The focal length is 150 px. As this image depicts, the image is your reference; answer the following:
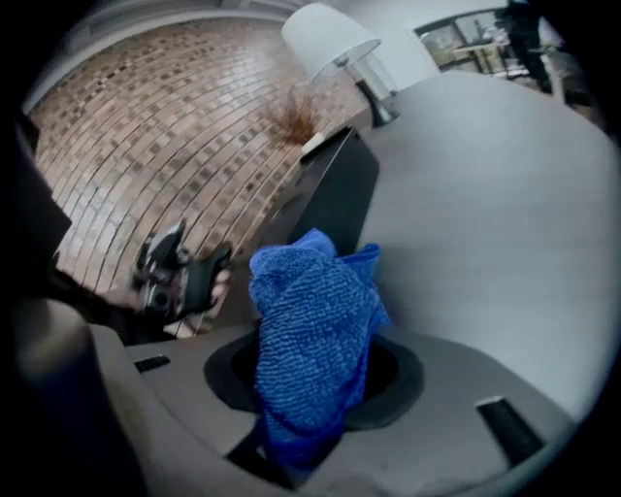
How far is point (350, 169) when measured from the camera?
16.6cm

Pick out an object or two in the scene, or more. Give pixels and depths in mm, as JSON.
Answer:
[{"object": "cloth", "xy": [316, 330], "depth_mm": 65}, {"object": "tray", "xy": [326, 199], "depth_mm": 144}]

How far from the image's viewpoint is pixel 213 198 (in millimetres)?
508

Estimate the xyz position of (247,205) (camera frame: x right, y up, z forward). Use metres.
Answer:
(-0.278, 0.181, 0.600)

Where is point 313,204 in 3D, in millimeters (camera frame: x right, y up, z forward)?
(2, 41, 139)

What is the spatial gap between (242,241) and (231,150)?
1.359 ft

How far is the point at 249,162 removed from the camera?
59.9 cm

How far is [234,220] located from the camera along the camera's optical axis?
564 mm

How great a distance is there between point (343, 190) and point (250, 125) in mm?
781

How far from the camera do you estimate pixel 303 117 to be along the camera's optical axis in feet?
1.255

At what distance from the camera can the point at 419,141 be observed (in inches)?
7.02

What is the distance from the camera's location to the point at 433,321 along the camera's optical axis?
0.075 meters

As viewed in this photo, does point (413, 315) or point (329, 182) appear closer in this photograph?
point (413, 315)

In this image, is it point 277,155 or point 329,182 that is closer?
point 329,182

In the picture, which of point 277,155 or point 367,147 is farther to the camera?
point 277,155

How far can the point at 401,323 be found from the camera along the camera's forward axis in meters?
0.090

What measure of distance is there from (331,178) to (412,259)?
0.372 feet

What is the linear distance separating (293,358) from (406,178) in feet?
0.725
